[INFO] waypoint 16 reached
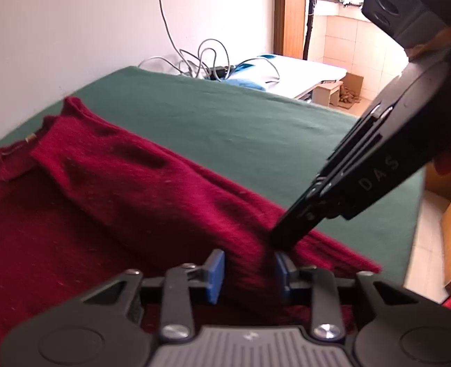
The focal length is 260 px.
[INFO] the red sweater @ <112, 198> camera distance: 23cm
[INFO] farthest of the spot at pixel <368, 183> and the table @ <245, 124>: the table @ <245, 124>
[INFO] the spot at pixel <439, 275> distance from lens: 87cm
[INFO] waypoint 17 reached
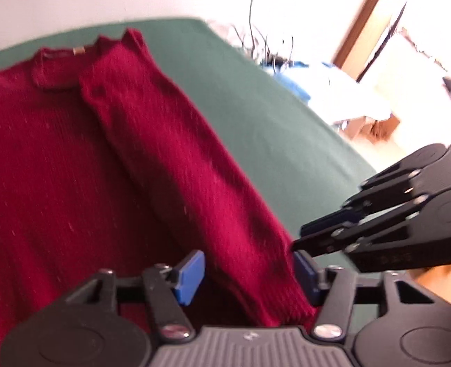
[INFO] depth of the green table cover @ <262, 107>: 39cm
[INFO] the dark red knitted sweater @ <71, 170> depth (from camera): 22cm
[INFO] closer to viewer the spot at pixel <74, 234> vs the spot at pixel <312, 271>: the spot at pixel <312, 271>
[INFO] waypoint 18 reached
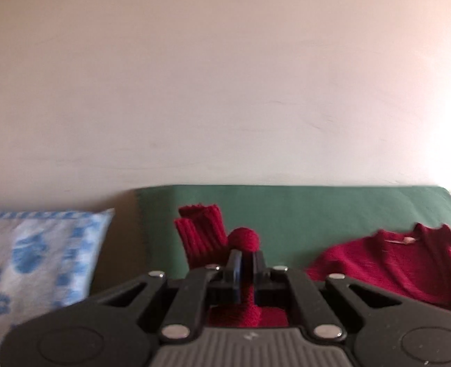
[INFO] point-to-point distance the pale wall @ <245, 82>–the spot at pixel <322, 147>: 20cm
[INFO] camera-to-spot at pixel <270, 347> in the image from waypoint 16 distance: 5cm
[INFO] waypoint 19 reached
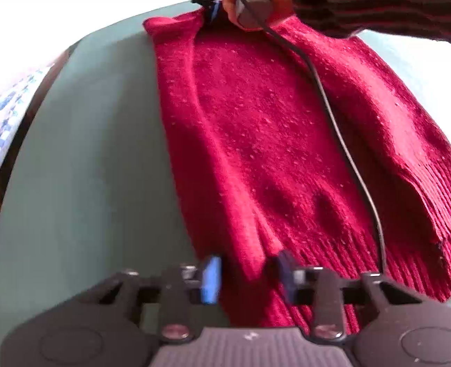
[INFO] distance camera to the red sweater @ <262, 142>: 22cm
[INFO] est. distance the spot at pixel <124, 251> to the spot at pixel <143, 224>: 3cm
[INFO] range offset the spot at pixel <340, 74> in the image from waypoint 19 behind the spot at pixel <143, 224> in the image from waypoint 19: 4cm
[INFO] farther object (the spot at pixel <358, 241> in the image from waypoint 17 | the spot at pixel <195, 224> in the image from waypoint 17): the spot at pixel <195, 224> in the image from waypoint 17
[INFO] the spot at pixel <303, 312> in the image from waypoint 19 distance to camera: 13cm
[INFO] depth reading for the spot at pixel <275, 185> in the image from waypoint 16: 25cm
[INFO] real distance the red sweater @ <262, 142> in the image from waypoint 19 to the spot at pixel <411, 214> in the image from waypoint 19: 14cm
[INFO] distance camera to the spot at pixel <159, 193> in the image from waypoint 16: 22cm
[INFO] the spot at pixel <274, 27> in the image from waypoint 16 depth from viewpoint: 122cm
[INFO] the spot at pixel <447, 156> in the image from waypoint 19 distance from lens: 16cm
